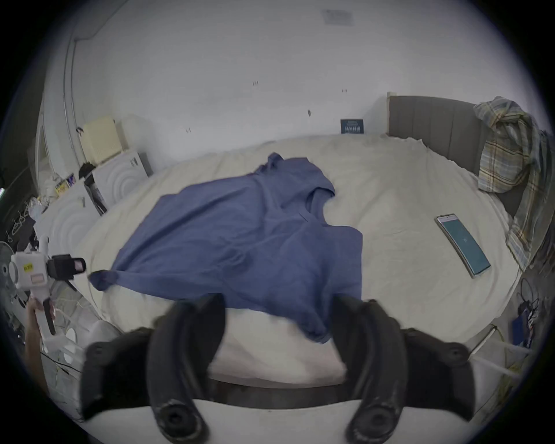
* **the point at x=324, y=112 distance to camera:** 962 millimetres
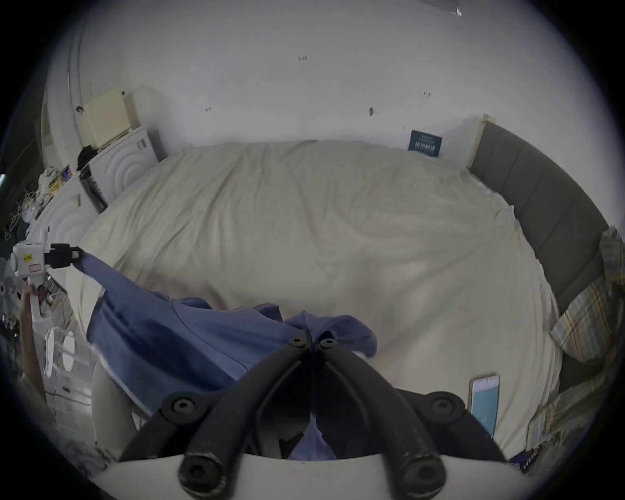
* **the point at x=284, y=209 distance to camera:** 449 millimetres
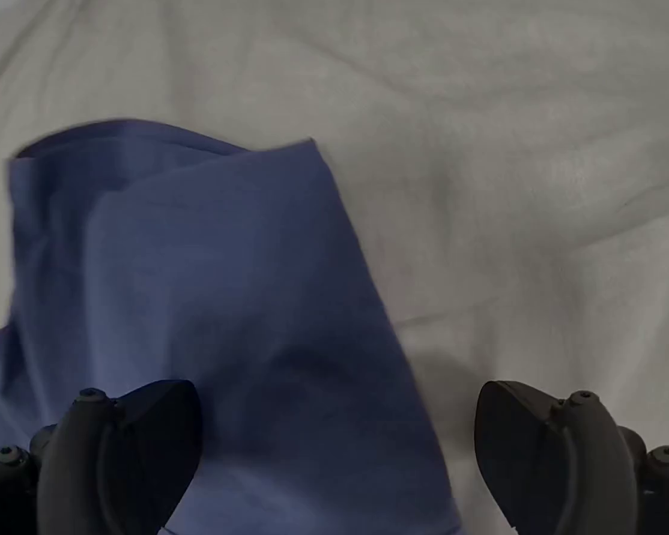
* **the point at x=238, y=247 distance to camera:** 125 millimetres
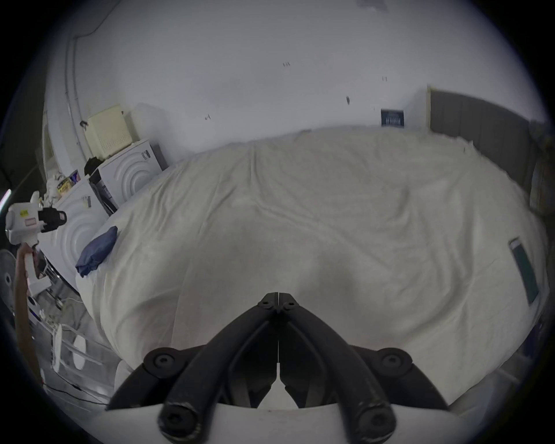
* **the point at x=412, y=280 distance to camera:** 161 millimetres
